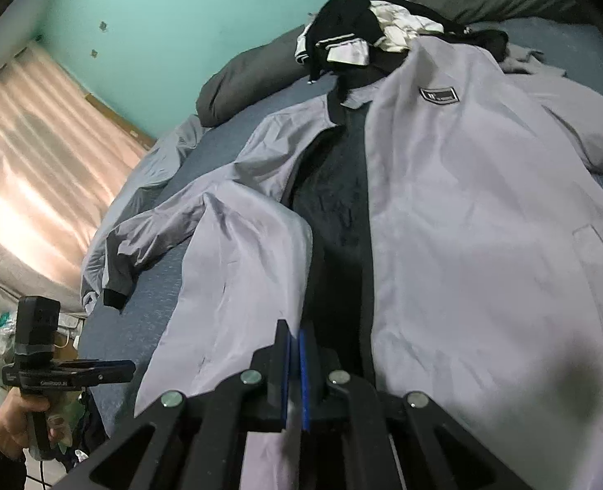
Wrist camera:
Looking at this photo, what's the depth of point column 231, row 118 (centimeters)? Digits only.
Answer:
98.2
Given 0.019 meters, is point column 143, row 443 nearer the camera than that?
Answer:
no
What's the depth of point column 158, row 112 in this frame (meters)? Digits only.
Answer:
1.402
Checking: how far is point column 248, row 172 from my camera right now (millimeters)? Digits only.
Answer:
357
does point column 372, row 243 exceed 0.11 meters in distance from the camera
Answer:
yes
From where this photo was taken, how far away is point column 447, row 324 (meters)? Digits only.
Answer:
0.113
